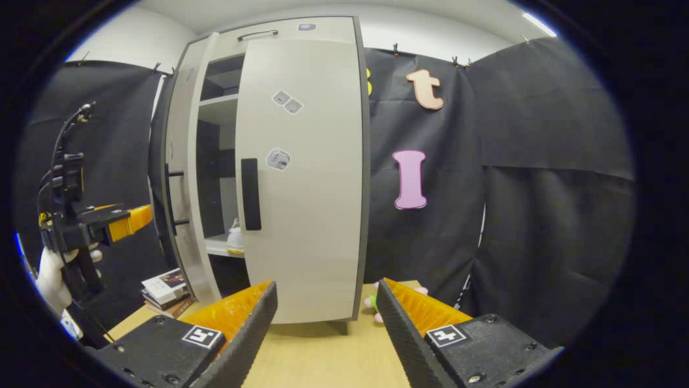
- Depth of the white shoe near (235,237) minus depth of the dark handle near (249,193)?
A: 84 millimeters
B: 42 millimeters
- A
- quick check: point (373,132) or point (322,139) closer to cam?
A: point (373,132)
B: point (322,139)
- B
- please estimate depth for the shoe cabinet near (294,159)
A: 389 millimeters
B: 191 millimeters
C: 795 millimeters
D: 93 millimeters
- A
- How far off is point (329,279) from whoever took this picture?
A: 256 millimeters
B: 772 millimeters
C: 1341 millimeters
D: 445 millimeters
- D
- How far from the camera would you say point (336,234) is?
A: 1787 millimeters
B: 695 millimeters
C: 1114 millimeters
D: 434 millimeters
- D
- Where along the depth axis is point (420,118), counting from the camera?
A: 1889 millimeters
B: 955 millimeters
- B
- please estimate depth for point (473,221)
A: 584 millimeters
B: 1007 millimeters
- B
- How much distance separates the camera from point (204,232)?
A: 576 millimeters
B: 826 millimeters
C: 1184 millimeters
D: 402 millimeters
- A
